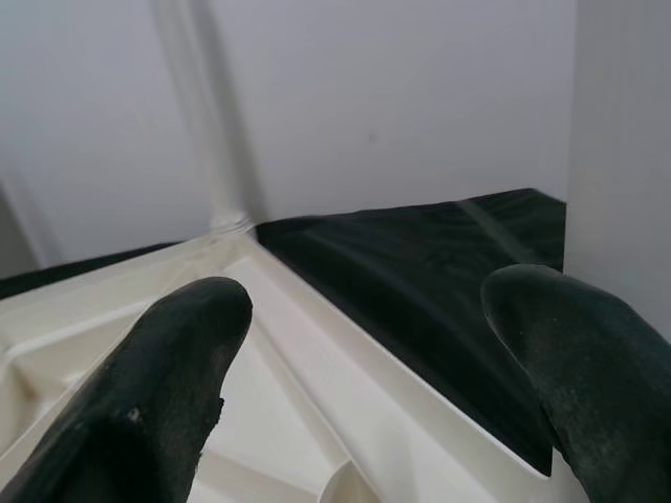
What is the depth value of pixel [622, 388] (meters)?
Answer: 0.063 meters
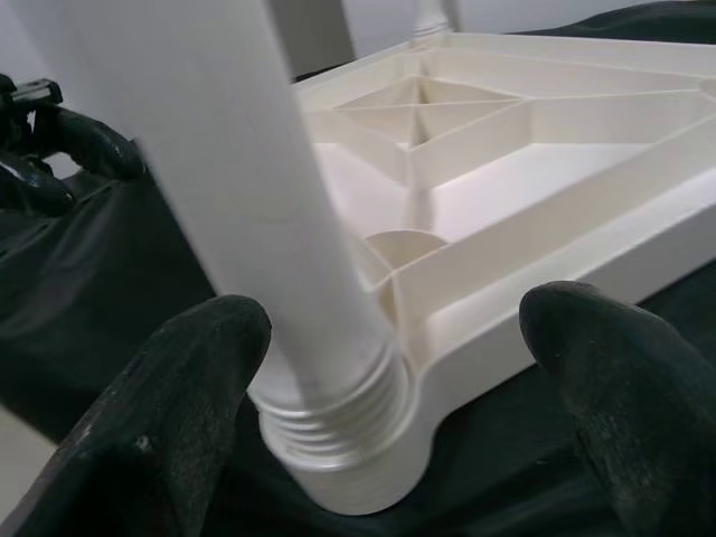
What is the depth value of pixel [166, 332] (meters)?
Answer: 0.075 meters
